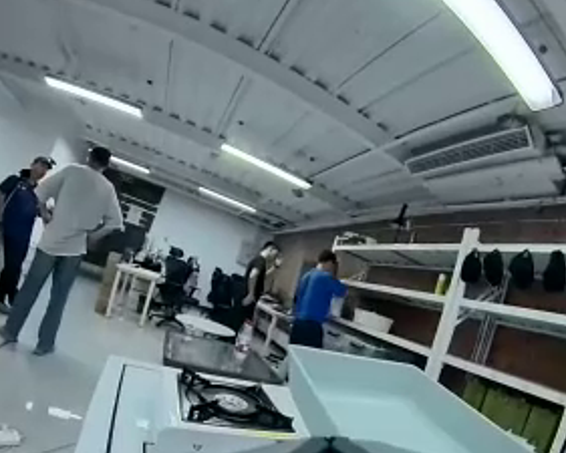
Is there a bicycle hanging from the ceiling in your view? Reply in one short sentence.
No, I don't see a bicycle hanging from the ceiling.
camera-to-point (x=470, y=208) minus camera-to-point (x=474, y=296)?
roughly 59 centimeters
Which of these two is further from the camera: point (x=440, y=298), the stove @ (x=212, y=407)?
point (x=440, y=298)
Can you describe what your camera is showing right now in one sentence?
A portable gas stove and a pale blue tray-like surface are in front of me in a white-walled workshop, with four people standing further back and shelves on the right.
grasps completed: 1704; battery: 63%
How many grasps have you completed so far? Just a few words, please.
1704 grasps
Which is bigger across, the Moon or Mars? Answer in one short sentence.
Mars is bigger across than the Moon.
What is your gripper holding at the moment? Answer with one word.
Nothing
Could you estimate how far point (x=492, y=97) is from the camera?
roughly 199 centimeters
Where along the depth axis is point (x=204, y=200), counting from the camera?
roughly 572 centimeters
